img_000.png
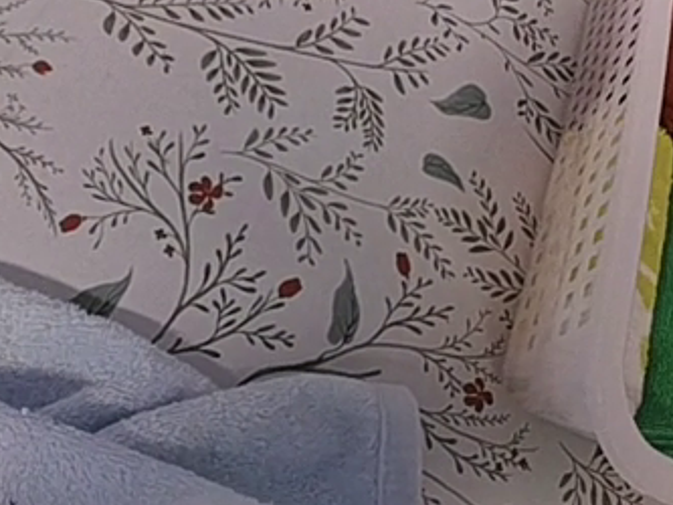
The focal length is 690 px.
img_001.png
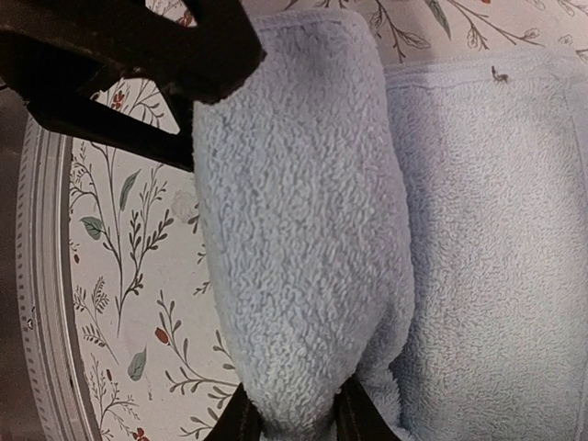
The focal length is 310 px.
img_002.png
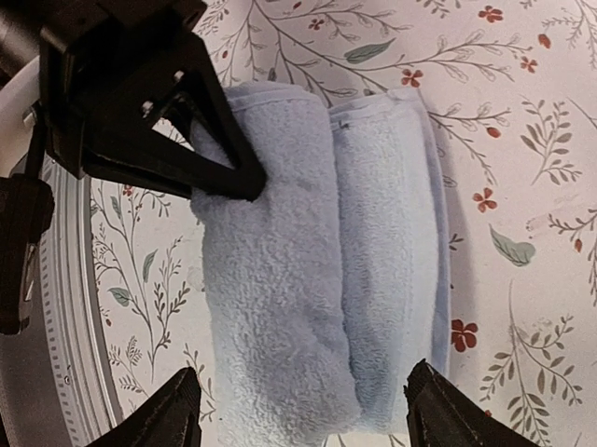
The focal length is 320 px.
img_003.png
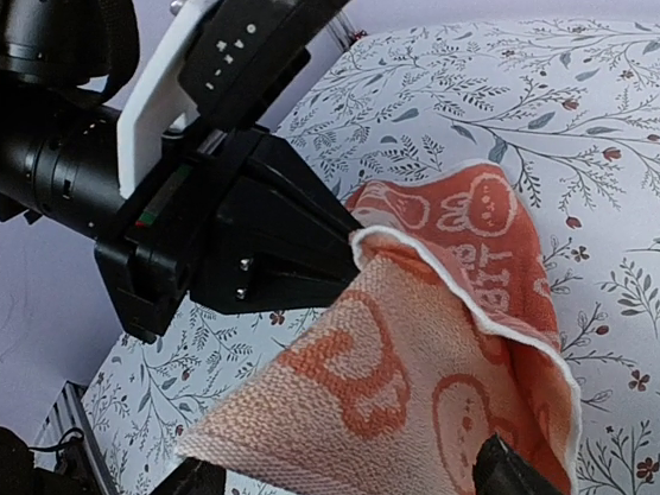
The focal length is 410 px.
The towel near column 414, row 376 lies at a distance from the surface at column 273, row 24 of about 98 millimetres.
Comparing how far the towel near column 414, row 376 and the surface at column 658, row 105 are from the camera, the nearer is the towel near column 414, row 376.
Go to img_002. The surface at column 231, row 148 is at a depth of 138 millimetres.
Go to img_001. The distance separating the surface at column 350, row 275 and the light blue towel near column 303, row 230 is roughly 16 millimetres.
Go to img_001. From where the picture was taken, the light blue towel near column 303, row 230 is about 73 millimetres away.
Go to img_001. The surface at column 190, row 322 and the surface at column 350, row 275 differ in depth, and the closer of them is the surface at column 350, row 275.
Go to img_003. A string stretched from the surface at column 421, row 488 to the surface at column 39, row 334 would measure 563 millimetres.
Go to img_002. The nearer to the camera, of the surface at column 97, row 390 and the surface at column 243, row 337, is the surface at column 243, row 337.
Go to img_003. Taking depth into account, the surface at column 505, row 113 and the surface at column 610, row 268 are 189 millimetres apart.
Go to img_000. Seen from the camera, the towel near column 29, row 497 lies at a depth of 182 millimetres.
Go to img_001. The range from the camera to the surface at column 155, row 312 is 154 millimetres.
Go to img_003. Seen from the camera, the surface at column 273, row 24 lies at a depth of 77 millimetres.
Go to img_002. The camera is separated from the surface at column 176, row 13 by 97 millimetres.
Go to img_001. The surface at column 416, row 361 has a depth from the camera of 99 millimetres.
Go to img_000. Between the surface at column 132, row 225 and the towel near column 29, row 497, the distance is 101 millimetres.
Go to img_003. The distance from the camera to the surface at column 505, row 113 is 339 millimetres.
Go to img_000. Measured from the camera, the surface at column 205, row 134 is 259 millimetres away.
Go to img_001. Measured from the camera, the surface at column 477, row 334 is 93 millimetres away.
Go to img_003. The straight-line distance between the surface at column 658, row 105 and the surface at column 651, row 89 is 24 millimetres.
